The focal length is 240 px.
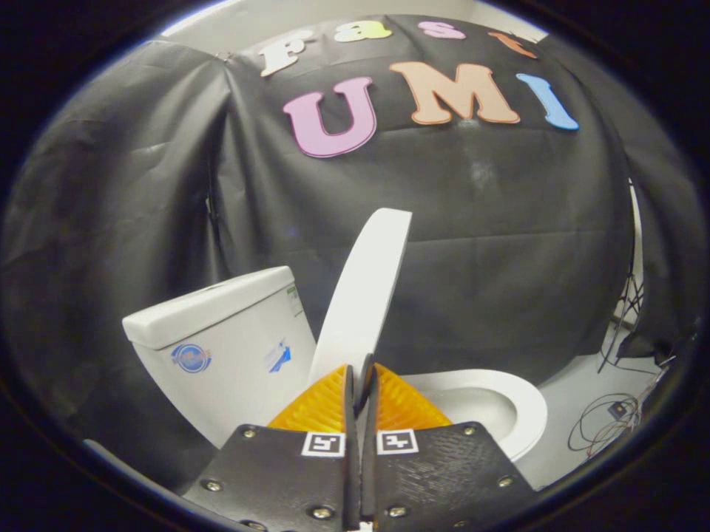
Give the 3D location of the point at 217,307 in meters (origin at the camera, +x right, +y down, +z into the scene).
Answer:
(-0.187, 0.063, 0.286)

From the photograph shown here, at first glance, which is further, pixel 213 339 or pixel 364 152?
pixel 364 152

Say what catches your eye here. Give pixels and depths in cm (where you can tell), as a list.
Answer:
- uncovered white toilet seat (518, 403)
- white toilet lid (365, 287)
- tank (221, 347): 27.2 cm

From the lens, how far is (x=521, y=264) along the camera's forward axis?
0.603 meters

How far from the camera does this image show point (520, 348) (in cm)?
64.2

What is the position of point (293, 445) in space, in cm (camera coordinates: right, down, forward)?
(-2.2, 7.0, 5.8)

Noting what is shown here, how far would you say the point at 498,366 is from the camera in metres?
0.677

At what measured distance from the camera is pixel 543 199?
545 millimetres

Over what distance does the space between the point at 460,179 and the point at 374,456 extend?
734mm

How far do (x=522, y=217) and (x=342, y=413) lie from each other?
0.741 meters

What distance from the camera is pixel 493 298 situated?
2.131ft

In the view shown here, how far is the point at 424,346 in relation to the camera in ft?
2.461

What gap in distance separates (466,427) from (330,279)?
0.741m

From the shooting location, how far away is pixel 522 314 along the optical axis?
0.624 meters

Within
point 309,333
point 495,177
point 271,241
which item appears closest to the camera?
point 309,333

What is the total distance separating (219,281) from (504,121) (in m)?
1.073

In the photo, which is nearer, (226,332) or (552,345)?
(226,332)

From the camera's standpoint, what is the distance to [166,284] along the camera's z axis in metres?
0.501
